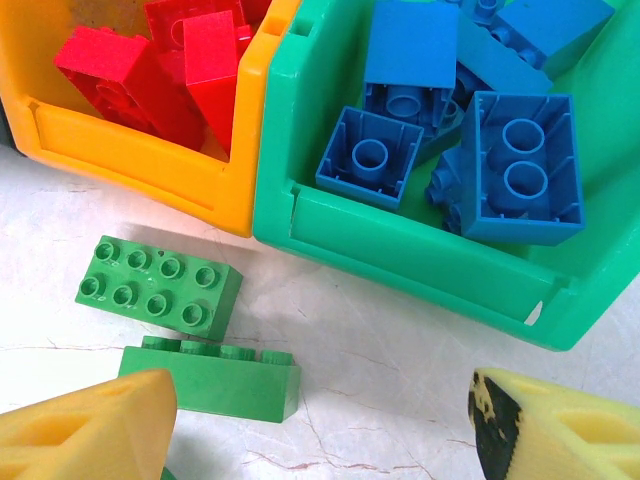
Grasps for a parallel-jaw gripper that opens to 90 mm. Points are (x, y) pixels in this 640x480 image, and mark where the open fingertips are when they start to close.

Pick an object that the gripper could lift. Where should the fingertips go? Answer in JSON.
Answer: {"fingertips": [[151, 402], [255, 318]]}

